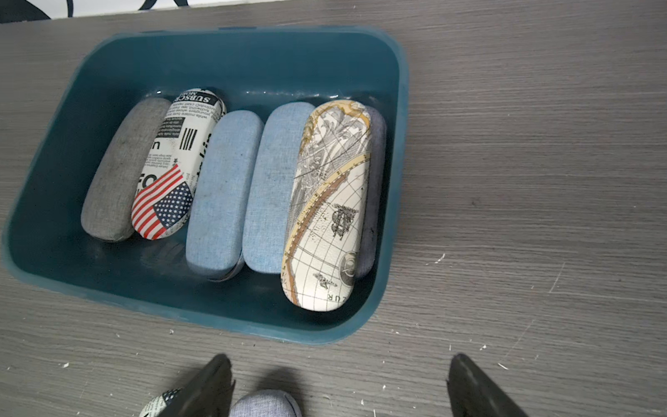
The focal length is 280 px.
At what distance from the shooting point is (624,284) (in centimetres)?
21.2

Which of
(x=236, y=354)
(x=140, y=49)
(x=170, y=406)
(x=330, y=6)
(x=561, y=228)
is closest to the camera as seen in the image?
(x=170, y=406)

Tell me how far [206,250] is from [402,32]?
1.035 feet

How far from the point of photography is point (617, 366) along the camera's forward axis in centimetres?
19.9

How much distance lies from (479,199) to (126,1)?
0.589 metres

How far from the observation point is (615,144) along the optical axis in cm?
24.3

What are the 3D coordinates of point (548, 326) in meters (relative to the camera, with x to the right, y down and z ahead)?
(0.172, 0.088, 0.216)

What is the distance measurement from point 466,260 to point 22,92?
0.677 metres

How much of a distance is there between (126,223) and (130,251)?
0.036 metres

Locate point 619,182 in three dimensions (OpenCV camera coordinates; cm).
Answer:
(25.1, -2.1, 23.4)

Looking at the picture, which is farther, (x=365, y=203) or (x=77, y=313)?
(x=77, y=313)

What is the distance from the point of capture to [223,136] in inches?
11.18

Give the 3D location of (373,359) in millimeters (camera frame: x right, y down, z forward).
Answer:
(35, 120, 239)

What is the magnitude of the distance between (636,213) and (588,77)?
0.437 feet

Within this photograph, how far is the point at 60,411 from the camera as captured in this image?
0.289 meters

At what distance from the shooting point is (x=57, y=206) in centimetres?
29.2

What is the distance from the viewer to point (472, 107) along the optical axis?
285 millimetres

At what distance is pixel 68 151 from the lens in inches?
11.74

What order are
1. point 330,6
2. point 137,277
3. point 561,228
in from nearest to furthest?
point 561,228, point 137,277, point 330,6

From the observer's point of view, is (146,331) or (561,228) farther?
(146,331)

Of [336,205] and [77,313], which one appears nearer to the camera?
[336,205]

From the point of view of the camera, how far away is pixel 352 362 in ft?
0.793

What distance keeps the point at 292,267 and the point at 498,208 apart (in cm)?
19.0
